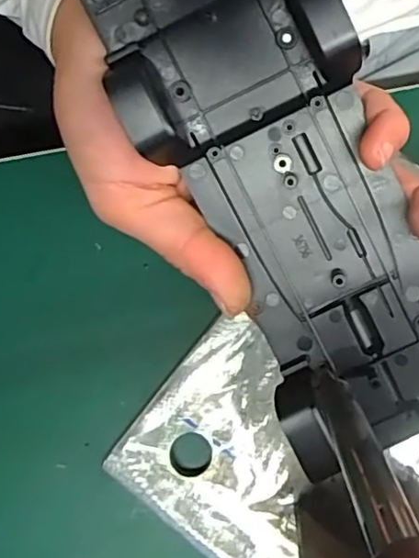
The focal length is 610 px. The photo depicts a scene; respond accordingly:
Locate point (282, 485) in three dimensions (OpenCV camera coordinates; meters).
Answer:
(0.033, 0.088, 0.275)

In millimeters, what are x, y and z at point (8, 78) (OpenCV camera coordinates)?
(-267, -274, 846)

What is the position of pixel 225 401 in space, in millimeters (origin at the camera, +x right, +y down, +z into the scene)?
(9, 53, 281)

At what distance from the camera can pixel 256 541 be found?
27.6 centimetres

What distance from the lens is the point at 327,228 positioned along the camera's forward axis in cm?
21.4

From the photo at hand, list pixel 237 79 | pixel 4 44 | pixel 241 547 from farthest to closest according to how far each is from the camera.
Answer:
pixel 4 44
pixel 241 547
pixel 237 79

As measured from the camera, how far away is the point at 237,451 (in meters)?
0.279

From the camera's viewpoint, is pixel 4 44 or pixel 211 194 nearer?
pixel 211 194

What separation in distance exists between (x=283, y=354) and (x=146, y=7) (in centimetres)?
13.0

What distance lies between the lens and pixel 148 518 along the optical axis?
11.40 inches

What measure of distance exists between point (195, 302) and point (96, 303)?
0.047 meters

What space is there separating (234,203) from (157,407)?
111mm

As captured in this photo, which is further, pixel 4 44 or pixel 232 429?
pixel 4 44

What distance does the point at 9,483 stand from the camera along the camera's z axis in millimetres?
302

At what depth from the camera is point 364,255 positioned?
21.5 centimetres

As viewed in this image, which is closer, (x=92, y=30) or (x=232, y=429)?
(x=92, y=30)

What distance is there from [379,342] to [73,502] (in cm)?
15.8

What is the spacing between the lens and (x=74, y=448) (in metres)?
0.295

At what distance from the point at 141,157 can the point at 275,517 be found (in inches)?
6.58

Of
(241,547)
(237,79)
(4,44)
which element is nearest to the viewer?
(237,79)

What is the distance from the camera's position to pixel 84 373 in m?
0.299

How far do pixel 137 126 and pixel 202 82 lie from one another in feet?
0.087

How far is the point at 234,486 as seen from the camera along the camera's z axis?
10.96 inches
